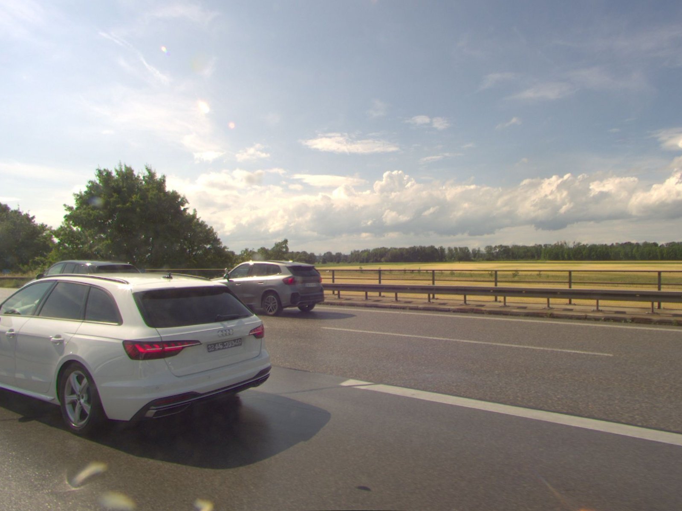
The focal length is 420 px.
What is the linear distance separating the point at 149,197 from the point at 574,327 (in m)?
30.5

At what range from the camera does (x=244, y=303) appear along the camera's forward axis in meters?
4.54

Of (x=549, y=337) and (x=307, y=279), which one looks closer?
(x=549, y=337)

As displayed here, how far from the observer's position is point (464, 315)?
12.4m

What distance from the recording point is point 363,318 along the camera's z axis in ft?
38.6

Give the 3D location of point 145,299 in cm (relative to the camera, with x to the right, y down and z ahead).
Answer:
(-179, 39, 391)

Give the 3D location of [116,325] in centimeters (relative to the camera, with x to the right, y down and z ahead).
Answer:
(-201, 61, 382)

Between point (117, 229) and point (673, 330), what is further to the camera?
point (117, 229)

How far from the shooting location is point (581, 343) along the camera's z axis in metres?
7.86

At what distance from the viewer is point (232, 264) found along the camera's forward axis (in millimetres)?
34506

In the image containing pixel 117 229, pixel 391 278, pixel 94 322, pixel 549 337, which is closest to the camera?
pixel 94 322

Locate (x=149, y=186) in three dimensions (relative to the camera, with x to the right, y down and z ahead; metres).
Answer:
(-14.62, -5.09, 32.66)

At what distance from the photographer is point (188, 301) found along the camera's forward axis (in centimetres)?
457

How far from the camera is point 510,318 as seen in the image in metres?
11.7

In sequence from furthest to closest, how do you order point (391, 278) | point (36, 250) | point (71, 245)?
1. point (36, 250)
2. point (71, 245)
3. point (391, 278)

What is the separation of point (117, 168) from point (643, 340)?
36225 mm

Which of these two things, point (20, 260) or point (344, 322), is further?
point (20, 260)

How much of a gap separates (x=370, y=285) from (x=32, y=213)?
45000mm

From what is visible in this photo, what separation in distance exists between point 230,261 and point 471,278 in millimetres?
27921

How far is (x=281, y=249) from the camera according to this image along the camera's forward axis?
33.7 meters

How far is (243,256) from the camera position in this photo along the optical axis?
33.9 meters

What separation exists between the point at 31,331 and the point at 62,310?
1.05 feet

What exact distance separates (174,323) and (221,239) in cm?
3446
